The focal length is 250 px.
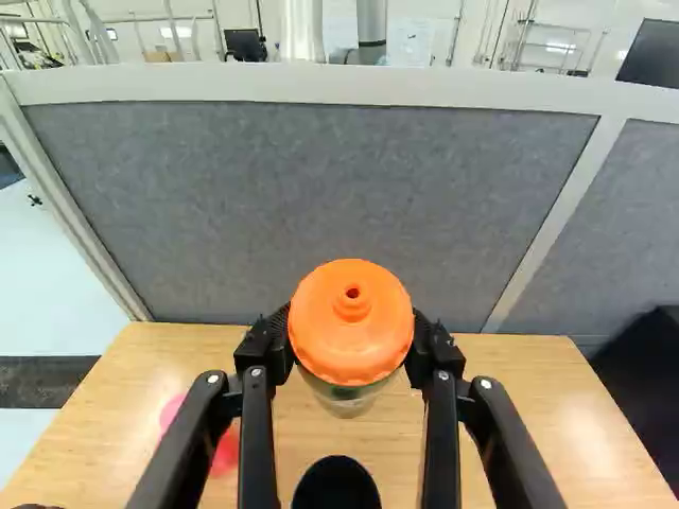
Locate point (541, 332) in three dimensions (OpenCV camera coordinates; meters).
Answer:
(0.496, 0.175, 0.641)

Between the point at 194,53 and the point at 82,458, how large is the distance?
5862 millimetres

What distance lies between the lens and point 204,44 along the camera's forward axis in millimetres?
4155

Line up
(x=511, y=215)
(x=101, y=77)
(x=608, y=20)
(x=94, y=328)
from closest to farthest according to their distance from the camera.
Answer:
1. (x=101, y=77)
2. (x=511, y=215)
3. (x=94, y=328)
4. (x=608, y=20)

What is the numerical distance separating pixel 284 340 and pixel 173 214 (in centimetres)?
42.1

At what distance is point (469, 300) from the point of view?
56.9 cm

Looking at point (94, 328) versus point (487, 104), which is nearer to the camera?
point (487, 104)

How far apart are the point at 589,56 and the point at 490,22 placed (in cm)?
179.5

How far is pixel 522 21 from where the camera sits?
12.638ft

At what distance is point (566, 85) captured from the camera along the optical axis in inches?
12.35

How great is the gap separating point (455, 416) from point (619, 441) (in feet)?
1.98

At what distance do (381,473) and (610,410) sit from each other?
0.47 metres

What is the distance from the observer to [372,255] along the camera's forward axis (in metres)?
0.49

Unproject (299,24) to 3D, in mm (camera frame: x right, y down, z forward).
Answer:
(-165, -808, 837)

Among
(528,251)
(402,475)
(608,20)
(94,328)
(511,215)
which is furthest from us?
(608,20)

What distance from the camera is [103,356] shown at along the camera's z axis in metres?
0.52

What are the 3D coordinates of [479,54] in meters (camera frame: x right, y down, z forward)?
(2.221, -3.573, 4.214)

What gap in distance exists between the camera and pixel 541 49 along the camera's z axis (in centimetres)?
399.5

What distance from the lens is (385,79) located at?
313 millimetres

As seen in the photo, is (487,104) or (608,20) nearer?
(487,104)

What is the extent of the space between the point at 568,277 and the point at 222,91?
70.0 centimetres

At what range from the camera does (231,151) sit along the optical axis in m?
0.37

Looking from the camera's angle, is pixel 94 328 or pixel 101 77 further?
pixel 94 328
